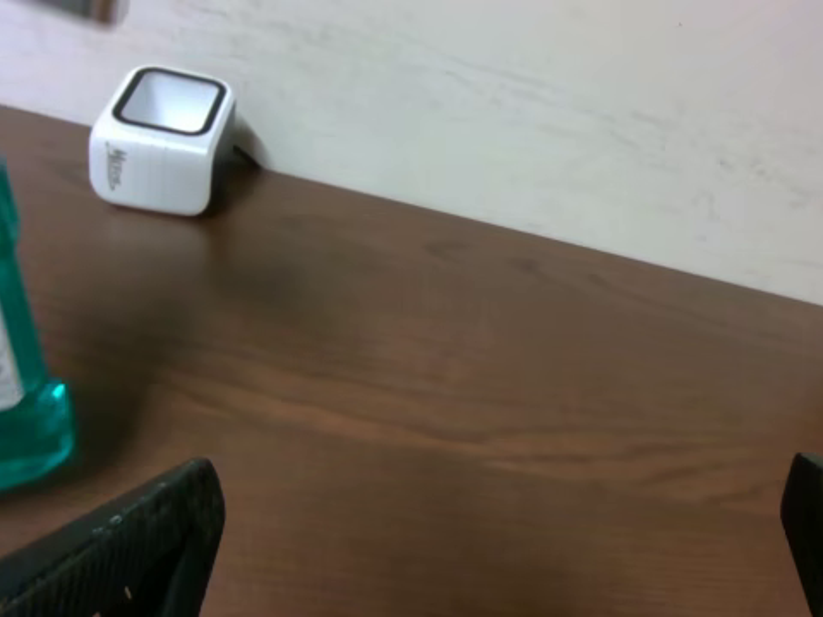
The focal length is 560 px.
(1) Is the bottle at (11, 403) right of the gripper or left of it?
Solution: left
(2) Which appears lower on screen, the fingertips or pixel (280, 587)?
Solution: pixel (280, 587)
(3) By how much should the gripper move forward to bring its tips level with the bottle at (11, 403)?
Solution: 11.3 cm
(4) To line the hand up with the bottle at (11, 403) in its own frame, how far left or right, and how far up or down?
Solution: left by 19.6 cm / down by 5.7 cm
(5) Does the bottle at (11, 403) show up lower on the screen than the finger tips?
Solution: no
